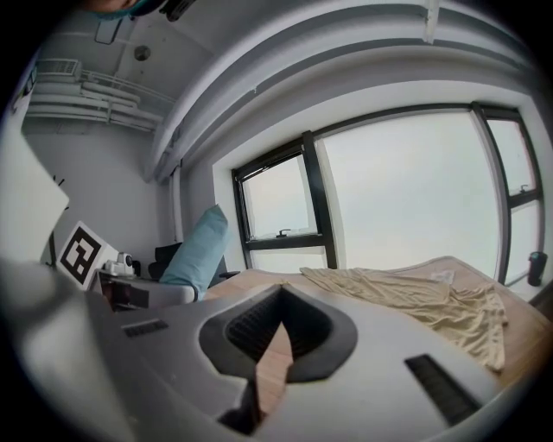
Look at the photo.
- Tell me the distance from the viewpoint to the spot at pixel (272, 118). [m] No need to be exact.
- 0.84 m
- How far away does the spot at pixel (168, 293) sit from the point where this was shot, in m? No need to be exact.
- 0.11 m
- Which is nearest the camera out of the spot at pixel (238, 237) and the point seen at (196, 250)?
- The point seen at (196, 250)
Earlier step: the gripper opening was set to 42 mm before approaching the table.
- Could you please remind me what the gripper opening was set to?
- The gripper opening was set to 42 mm.
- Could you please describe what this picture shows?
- It is a fisheye view of a room with pale walls, overhead pipes and large dark-framed windows, with a crumpled cloth on a wooden surface and part of a gripper in the foreground.
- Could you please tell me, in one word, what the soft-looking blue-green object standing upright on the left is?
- Cushion
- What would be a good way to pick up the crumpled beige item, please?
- Pinch a raised fold gently.
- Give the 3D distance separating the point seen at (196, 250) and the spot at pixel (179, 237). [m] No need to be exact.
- 1.65 m
